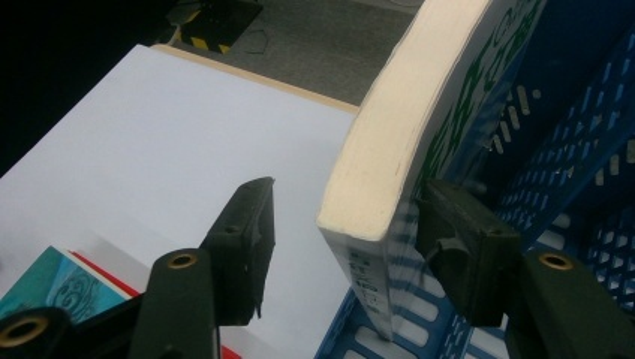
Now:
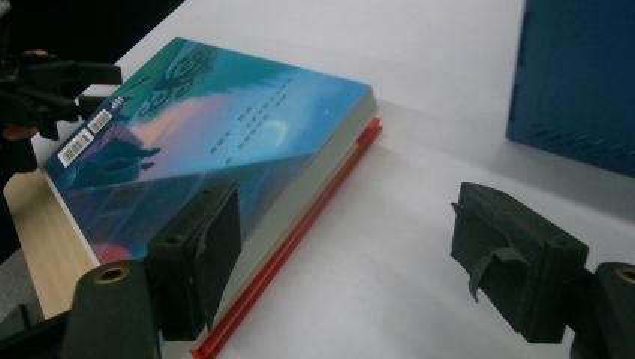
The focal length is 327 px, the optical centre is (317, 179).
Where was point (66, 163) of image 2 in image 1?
out of view
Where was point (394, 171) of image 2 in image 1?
out of view
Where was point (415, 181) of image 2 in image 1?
out of view
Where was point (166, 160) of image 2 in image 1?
out of view
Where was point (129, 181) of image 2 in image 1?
out of view
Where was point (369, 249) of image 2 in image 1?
out of view
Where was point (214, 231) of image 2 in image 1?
on the gripper
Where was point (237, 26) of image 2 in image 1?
[112, 197]
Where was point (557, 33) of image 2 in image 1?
out of view
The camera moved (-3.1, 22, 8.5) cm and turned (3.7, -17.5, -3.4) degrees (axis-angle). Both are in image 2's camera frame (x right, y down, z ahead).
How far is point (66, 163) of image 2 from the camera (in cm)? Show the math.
Match in image 1: out of view, so can't triangulate
Depth ≈ 26.5 cm
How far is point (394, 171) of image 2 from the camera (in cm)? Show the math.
Match in image 1: out of view, so can't triangulate
Depth ≈ 19.7 cm
